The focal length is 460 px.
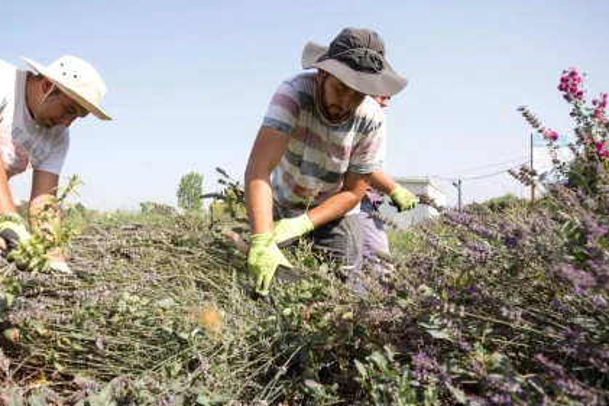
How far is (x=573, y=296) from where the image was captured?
1.22 meters

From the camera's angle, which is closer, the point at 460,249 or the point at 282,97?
the point at 460,249

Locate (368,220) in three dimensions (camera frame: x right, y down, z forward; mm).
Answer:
(435, 129, 3312)

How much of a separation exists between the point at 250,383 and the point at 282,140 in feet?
3.98

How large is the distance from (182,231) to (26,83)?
111cm

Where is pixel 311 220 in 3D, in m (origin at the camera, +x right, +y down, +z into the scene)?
(0.03, 0.09, 2.34)

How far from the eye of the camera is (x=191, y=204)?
380cm

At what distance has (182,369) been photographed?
128cm

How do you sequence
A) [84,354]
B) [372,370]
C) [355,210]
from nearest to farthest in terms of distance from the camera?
[372,370]
[84,354]
[355,210]

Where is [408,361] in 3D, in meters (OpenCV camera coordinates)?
(0.28, 0.44, 1.28)

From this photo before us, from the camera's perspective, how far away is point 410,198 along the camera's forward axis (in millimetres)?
3408

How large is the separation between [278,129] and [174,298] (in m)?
0.96

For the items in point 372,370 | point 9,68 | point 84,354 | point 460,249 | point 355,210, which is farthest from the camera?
point 355,210

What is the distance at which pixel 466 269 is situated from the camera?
1.41 meters

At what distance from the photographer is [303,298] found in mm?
1555

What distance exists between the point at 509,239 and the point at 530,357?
1.02ft

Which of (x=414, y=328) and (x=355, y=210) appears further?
(x=355, y=210)

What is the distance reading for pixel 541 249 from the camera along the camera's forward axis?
127 cm

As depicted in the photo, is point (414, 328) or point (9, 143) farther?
point (9, 143)

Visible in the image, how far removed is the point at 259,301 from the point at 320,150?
3.29 ft

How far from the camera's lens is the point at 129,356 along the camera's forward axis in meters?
1.31

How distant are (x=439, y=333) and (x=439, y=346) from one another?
10cm

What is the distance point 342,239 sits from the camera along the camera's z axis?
2.63 metres
